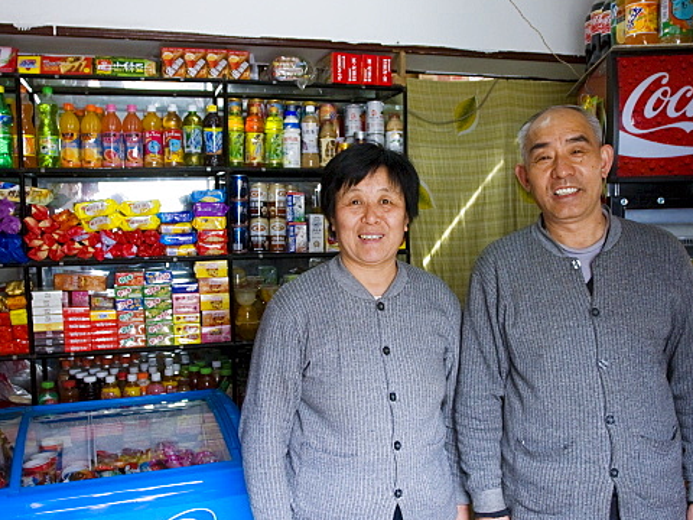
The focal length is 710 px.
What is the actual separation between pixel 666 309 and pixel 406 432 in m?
0.71

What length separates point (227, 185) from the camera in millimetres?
3326

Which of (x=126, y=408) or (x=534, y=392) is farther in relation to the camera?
(x=126, y=408)

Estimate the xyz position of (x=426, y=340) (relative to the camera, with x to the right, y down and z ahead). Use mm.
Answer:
(198, 196, 1756)

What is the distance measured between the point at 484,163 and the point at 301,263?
43.0 inches

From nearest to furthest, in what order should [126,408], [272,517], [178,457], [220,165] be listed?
[272,517], [178,457], [126,408], [220,165]

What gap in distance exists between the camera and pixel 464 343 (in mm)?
1847

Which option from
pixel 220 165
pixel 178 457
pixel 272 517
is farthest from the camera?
pixel 220 165

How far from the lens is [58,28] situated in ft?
10.2

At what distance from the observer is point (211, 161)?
3.31 m

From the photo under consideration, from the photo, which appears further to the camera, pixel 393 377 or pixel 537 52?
pixel 537 52

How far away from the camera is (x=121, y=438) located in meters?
2.31

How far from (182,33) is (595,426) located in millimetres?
2469

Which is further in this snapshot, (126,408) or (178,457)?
(126,408)

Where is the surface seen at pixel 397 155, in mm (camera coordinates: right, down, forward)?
(127, -259, 1760)

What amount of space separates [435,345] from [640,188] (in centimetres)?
97

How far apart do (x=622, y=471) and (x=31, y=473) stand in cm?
158

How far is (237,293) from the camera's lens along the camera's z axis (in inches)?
137

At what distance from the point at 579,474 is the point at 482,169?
228cm

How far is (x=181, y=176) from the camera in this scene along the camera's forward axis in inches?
134

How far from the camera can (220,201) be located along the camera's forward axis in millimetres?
3302

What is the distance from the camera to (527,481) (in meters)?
1.75

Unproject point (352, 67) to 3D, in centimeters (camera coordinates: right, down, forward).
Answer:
(3, -91, 336)
